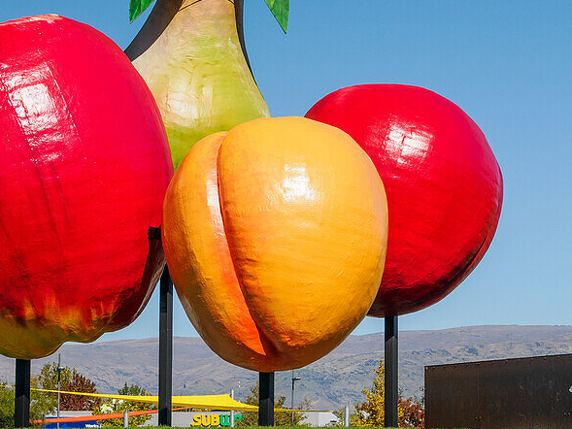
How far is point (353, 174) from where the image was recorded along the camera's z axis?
53.4 feet

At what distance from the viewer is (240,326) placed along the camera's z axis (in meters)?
16.5

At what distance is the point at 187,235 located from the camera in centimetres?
1636

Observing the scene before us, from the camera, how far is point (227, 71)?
65.9 feet

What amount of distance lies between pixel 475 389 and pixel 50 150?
1431 centimetres

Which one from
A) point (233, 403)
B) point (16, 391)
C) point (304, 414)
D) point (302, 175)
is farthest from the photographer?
point (304, 414)

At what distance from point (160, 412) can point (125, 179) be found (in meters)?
4.65

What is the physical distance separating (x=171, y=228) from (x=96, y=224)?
43.4 inches

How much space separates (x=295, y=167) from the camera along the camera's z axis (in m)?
15.9

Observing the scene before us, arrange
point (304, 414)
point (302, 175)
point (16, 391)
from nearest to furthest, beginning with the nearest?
point (302, 175) → point (16, 391) → point (304, 414)

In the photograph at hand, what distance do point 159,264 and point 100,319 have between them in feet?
4.22

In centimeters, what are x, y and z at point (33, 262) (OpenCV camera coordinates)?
(-363, 69, 1669)

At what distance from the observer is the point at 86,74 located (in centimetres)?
1708

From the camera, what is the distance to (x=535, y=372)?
83.0 feet

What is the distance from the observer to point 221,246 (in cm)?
1621

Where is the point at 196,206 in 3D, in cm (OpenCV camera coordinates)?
(-126, -12, 1626)

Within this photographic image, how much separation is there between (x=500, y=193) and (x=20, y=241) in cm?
925

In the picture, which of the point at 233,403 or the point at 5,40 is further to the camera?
the point at 233,403

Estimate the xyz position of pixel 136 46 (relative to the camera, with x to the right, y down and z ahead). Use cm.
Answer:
(-270, -305, 2071)

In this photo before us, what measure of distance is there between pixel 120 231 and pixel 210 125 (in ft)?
10.8

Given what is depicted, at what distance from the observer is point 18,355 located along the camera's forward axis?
18754 mm

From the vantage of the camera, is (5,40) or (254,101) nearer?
(5,40)
